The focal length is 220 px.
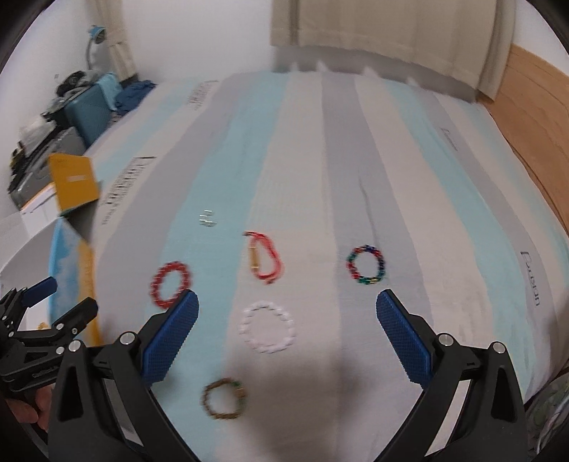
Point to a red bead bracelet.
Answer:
(172, 285)

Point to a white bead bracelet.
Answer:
(267, 327)

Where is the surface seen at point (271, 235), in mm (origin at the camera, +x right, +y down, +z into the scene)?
(-21, 7, 357)

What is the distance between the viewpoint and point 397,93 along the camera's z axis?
755mm

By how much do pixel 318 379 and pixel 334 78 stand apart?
1.066 m

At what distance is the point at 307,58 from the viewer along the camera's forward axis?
0.848 meters

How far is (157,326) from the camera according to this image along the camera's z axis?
71mm

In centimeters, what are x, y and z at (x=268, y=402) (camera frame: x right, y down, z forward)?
(-2.1, 20.9, 21.0)

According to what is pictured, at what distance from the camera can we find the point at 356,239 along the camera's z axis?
1.140 ft

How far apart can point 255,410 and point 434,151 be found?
75.9 cm

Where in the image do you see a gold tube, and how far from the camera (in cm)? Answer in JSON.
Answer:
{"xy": [254, 259], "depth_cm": 32.7}

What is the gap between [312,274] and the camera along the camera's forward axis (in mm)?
312

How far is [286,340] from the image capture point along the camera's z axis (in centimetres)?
25.2

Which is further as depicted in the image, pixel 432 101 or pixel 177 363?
pixel 432 101

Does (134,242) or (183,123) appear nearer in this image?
(134,242)

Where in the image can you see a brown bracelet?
(224, 398)

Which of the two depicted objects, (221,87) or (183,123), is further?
(221,87)

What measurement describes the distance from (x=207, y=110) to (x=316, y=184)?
56.8 cm

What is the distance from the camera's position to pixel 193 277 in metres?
0.311

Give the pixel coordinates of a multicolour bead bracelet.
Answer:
(366,265)

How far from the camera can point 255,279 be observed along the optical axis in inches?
12.13

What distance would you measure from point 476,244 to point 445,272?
0.419 ft
